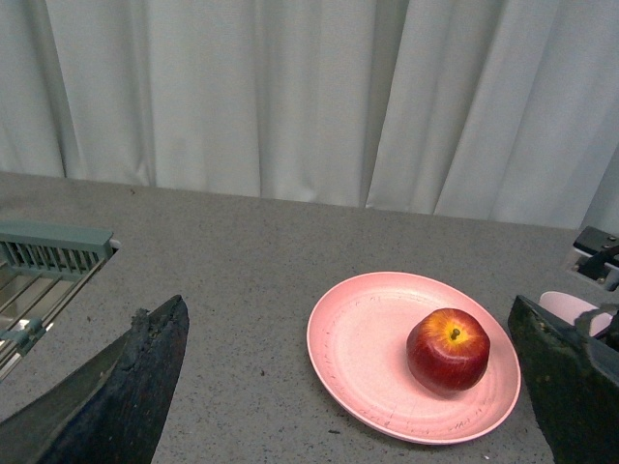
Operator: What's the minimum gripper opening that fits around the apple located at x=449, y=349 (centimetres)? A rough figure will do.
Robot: Around 8 cm across.
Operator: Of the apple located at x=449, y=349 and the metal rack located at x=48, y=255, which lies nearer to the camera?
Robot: It looks like the apple is nearer.
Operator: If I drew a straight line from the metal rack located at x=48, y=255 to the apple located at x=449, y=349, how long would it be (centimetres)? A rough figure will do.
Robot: Approximately 63 cm.
